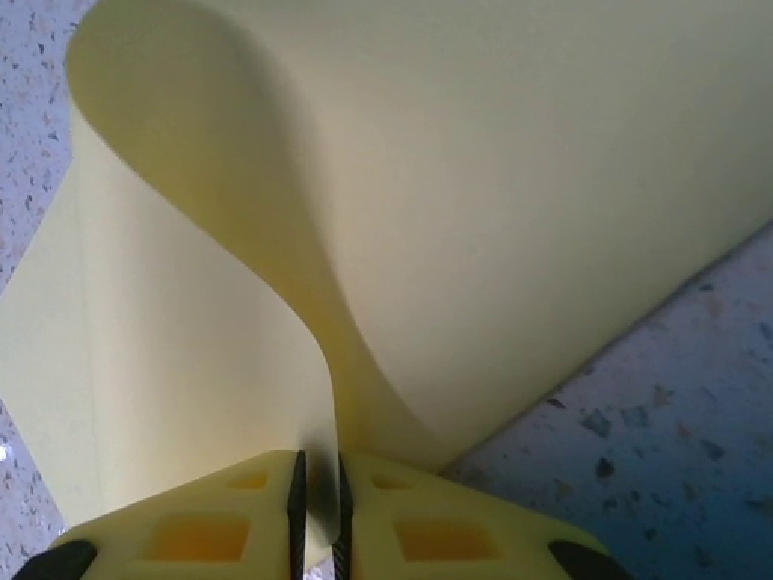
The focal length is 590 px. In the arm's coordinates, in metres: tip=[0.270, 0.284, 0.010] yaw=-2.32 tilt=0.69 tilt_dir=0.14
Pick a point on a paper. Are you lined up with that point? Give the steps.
Paper: at (409, 141)
Spot straight below the gripper: (319, 479)
Gap right in the image ≈ 0.015 m
Gap up in the image ≈ 0.051 m
Image right, in the arm's axes = (cos(yaw), sin(yaw)) = (cos(-2.32), sin(-2.32)) = (-0.681, -0.732)
Image up, in the arm's axes = (-sin(yaw), cos(yaw)) = (0.732, -0.681)
Move = gap right × image right + gap up × image up = 0.015 × (-0.681, -0.732) + 0.051 × (0.732, -0.681) = (0.027, -0.046) m
Target = tip + move = (0.270, 0.284) + (0.027, -0.046) = (0.297, 0.238) m
Length of the move = √(0.027² + (-0.046)²) = 0.053 m
Lined up (within 0.02 m)? 0.053 ≥ 0.02, so no
